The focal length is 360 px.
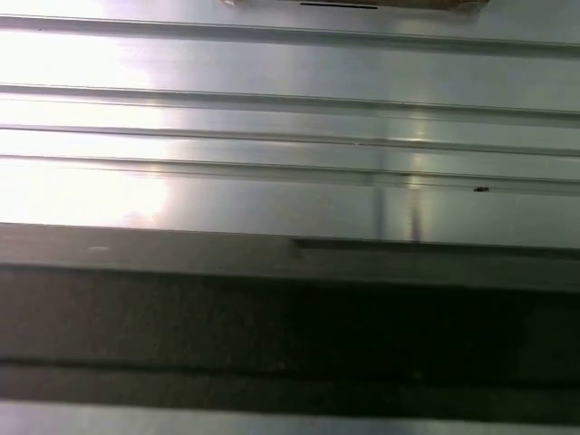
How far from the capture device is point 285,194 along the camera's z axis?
214 millimetres

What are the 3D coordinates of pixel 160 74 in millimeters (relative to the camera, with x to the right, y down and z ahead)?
(-73, -85, 206)

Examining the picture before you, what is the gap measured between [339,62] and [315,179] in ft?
0.226

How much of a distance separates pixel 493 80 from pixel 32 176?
0.277 metres

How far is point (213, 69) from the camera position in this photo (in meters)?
0.206

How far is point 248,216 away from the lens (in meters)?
0.215

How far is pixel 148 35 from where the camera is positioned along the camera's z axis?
0.205 meters

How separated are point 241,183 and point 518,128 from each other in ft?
0.550

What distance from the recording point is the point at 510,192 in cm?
21.6

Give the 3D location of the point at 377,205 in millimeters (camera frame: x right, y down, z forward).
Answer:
(53, -10, 216)

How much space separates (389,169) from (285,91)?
75 mm

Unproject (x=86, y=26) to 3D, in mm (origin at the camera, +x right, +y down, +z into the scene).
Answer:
(-116, -112, 205)

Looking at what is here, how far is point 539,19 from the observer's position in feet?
0.678

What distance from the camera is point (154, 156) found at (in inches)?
8.28

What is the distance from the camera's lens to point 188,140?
21.1 cm

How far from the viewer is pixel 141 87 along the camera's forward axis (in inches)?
8.12

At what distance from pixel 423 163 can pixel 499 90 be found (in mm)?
61

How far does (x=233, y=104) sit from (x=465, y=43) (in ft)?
0.459
